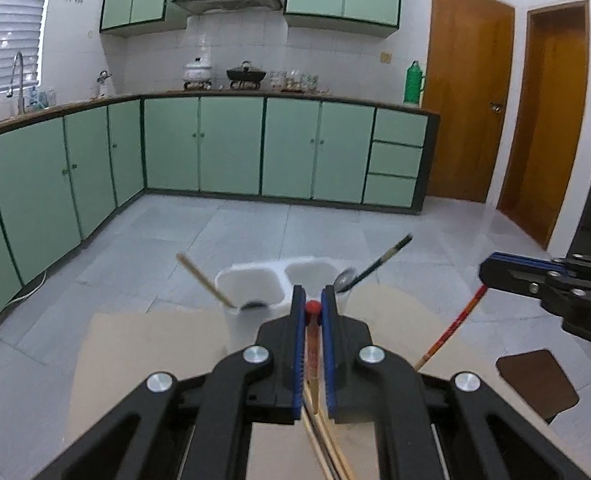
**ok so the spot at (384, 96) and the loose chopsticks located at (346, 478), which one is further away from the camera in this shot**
the spot at (384, 96)

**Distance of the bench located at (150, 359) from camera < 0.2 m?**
no

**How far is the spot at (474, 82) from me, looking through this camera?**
about 2.13 m

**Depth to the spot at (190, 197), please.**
about 2.23 m

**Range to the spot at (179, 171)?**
about 2.14 m

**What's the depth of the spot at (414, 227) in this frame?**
about 2.00 m

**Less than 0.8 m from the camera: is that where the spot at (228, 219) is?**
no

